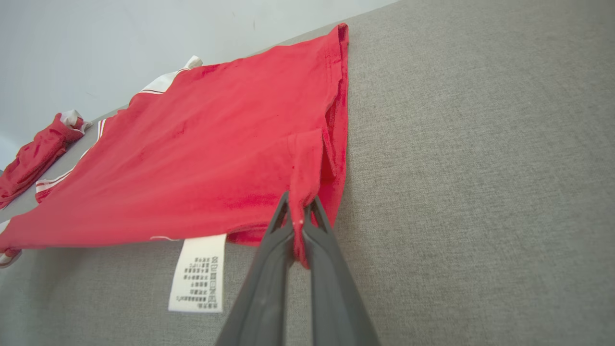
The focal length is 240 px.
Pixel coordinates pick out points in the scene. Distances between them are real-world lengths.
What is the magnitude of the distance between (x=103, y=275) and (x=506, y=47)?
420 mm

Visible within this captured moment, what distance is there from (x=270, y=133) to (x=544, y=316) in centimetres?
21.6

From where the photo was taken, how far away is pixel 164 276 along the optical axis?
190 mm

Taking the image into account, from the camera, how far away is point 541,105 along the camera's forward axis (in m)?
0.155

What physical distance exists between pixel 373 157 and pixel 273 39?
531 mm

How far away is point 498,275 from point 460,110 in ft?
0.391

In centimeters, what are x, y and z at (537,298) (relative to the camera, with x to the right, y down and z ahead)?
(11.2, 5.2, 10.8)

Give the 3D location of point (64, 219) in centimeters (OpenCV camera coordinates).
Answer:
(-23.4, 2.9, 21.9)

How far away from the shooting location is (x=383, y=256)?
0.143 m

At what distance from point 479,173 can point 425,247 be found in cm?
6.0

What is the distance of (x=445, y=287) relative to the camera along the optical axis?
0.125 m

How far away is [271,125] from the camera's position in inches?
8.87

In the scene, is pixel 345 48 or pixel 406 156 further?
pixel 345 48

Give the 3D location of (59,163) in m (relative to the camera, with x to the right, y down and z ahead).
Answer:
(-0.450, -0.049, 0.412)

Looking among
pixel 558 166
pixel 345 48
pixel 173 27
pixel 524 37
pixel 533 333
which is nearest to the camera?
pixel 533 333

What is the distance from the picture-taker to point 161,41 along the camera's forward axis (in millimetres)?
580

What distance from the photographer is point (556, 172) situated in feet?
0.426

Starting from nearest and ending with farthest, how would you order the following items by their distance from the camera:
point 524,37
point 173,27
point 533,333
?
point 533,333, point 524,37, point 173,27

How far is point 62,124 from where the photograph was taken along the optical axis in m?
0.431

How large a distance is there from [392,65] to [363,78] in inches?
1.19

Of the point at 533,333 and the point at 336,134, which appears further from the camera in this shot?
the point at 336,134

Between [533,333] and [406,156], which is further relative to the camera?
[406,156]

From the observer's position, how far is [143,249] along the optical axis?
211 mm
